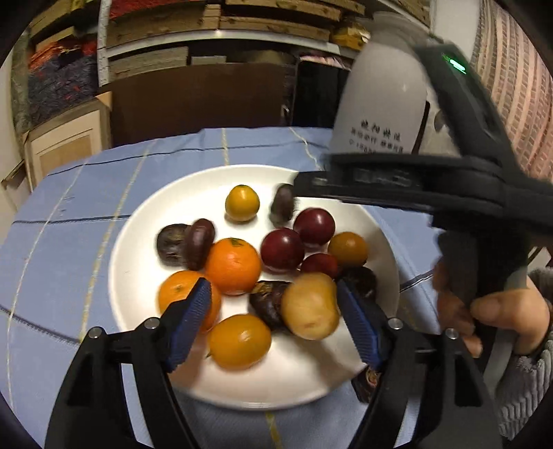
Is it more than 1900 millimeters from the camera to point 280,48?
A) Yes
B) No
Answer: B
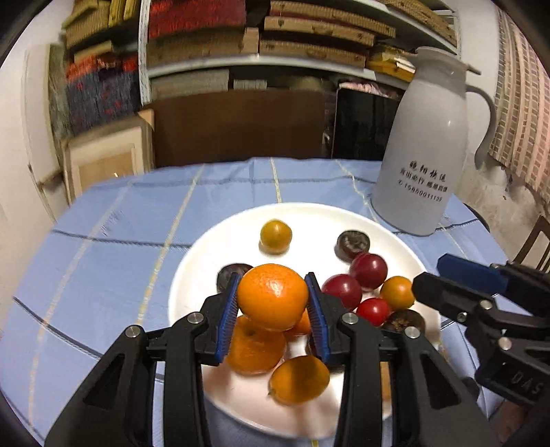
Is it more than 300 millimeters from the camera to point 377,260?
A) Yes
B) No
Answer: B
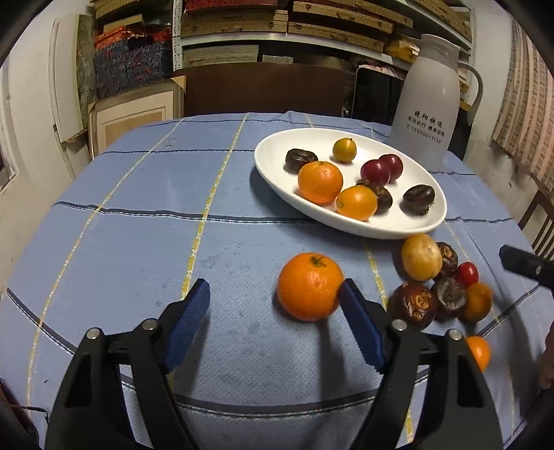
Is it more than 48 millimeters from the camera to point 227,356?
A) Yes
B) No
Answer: A
